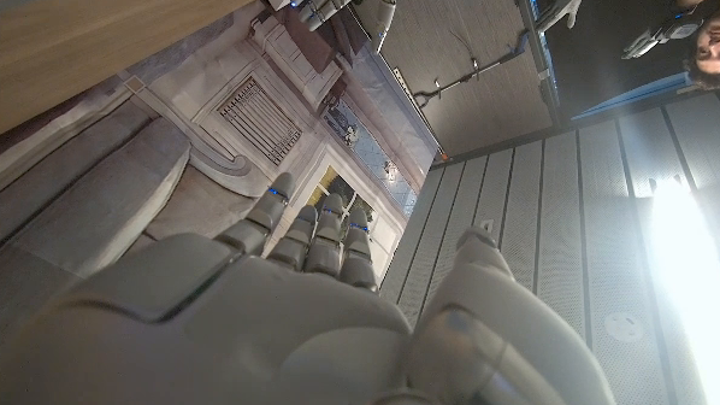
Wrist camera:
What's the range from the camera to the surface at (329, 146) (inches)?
about 32.1 in

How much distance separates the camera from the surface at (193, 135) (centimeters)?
about 60.9 cm

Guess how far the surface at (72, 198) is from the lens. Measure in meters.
about 0.465 m

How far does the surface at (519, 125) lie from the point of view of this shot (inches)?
about 61.7 in

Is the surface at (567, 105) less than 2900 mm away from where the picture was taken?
yep

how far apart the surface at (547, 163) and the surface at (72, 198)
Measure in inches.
about 69.2 in

